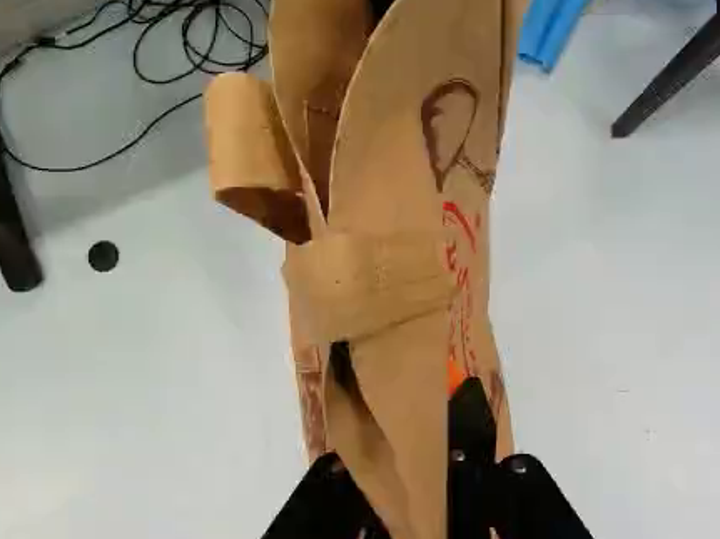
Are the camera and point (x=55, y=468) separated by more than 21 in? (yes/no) Yes.
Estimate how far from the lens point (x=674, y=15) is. Looks like 36.7 in.
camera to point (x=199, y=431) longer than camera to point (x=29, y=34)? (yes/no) No.
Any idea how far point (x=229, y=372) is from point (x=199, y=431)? Somewhere around 5.9 in.
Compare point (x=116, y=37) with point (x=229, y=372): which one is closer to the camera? Point (x=229, y=372), I think.
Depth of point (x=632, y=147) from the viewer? Around 35.5 in.
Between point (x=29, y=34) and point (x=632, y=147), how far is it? 61.8 in
